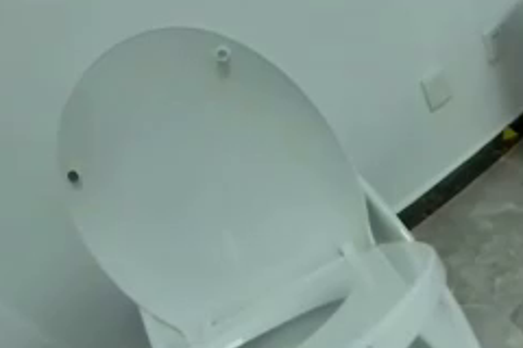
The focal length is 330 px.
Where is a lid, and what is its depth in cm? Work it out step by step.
Location: (208, 183)
Opposite edges: (131, 37), (265, 292)
Size in pixels = √((265 − 131)² + (292 − 37)²) = 288 px
Real size ≈ 37.7 cm
Depth = focal length × real size / size in pixels = 330 × 37.7 / 288 = 43.2 cm
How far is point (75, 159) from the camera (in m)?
0.398
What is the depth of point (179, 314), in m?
0.481
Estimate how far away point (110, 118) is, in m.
0.383
